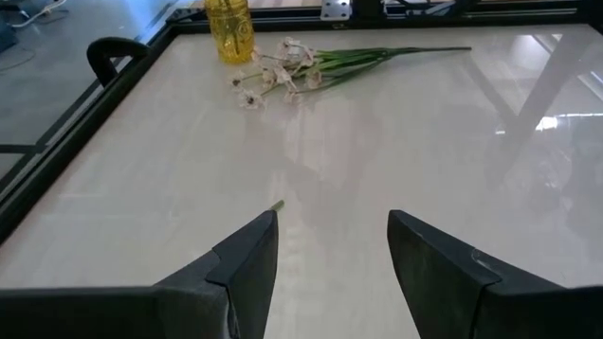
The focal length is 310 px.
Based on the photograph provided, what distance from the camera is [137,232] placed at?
0.288 metres

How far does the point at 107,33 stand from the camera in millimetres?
2719

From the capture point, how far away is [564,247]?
0.247m

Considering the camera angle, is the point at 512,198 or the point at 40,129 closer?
the point at 512,198

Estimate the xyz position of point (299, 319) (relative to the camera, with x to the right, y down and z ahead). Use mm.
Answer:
(-2, 111, 225)

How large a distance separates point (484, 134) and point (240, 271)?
1.191ft

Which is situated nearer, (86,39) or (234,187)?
(234,187)

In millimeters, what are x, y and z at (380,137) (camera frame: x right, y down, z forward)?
(91, -37, 354)

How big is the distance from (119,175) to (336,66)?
311mm

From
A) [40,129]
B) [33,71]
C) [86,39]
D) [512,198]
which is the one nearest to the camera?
[512,198]

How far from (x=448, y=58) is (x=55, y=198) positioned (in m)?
0.543

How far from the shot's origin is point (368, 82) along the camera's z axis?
17.01 inches

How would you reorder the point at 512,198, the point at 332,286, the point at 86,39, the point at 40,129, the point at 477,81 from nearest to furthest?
1. the point at 332,286
2. the point at 512,198
3. the point at 477,81
4. the point at 40,129
5. the point at 86,39

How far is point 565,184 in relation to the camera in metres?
0.291

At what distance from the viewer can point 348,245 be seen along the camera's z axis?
264mm

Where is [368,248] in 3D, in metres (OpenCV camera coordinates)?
(0.057, 0.068, 0.260)

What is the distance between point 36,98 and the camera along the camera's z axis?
2.064m

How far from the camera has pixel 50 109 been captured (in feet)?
6.439

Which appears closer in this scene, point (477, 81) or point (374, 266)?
point (374, 266)

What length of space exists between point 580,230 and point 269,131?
0.318 m

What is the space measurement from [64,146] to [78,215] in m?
0.104

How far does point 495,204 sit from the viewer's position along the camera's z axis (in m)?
0.281

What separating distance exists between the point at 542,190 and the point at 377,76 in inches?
9.83
